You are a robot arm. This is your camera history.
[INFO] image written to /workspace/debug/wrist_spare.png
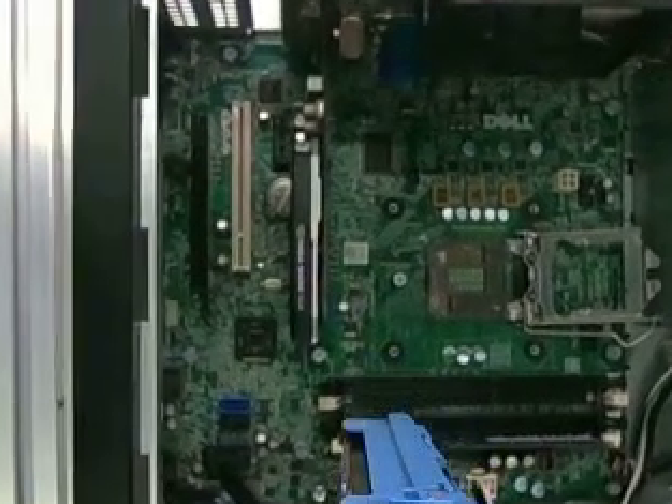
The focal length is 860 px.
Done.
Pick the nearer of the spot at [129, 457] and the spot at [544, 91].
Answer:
the spot at [129, 457]
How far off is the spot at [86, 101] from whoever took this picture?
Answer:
11.3 inches
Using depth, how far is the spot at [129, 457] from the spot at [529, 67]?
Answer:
9.5 inches
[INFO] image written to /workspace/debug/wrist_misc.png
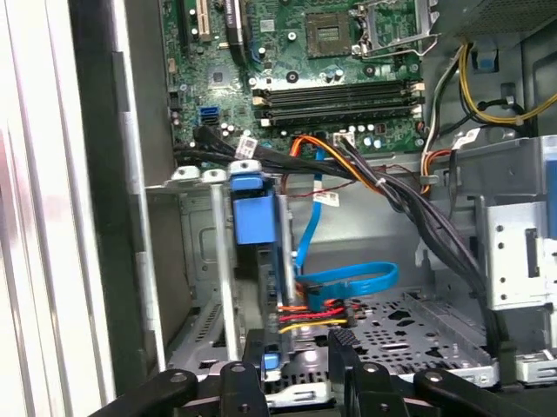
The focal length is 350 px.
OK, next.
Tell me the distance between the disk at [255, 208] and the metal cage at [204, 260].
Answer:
6.8 inches
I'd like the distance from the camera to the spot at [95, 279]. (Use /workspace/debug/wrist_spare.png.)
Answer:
11.2 inches
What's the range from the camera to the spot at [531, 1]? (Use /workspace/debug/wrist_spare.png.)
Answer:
12.3 inches
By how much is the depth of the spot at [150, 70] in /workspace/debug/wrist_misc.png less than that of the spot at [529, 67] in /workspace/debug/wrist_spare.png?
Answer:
4.2 inches
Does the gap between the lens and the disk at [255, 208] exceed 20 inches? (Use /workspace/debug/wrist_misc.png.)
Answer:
no
